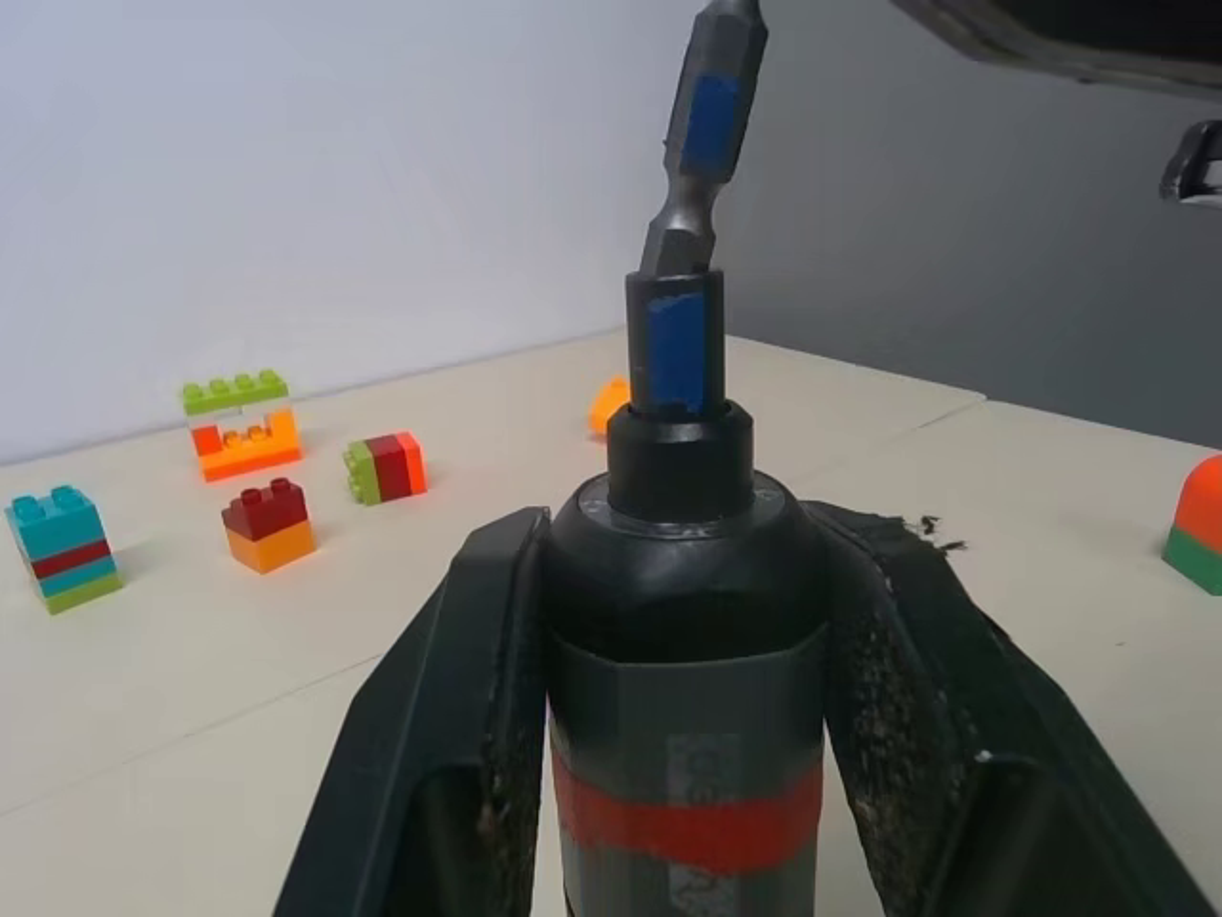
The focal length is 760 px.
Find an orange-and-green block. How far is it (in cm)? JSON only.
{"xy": [384, 463], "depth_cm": 43.8}
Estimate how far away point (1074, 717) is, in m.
0.064
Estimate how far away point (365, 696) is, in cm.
6.7
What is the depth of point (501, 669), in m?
0.065
